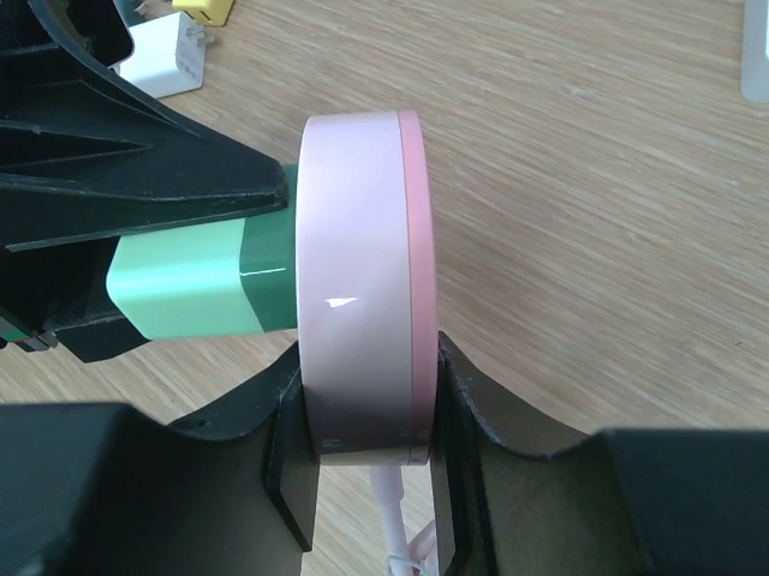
Determine the length of the round pink socket hub at (367,305).
1: 8 centimetres
2: 6 centimetres
1
Tell me how wide the round pink socket hub at (367,305) is.
1: 6 centimetres
2: 3 centimetres
2
Please tell me the depth of the round pink socket hub at (367,305) as seen from the camera.
1: 5 centimetres
2: 9 centimetres
2
